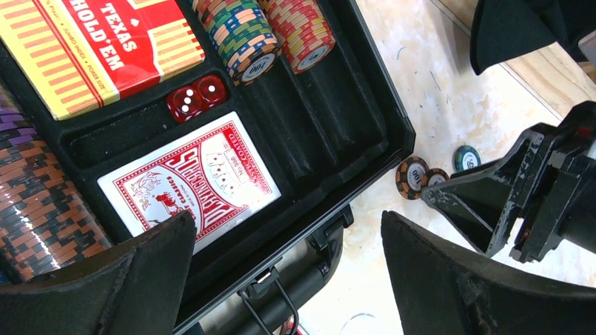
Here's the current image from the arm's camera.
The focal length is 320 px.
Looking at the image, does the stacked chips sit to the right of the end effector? no
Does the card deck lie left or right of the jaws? left
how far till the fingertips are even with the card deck 43 mm
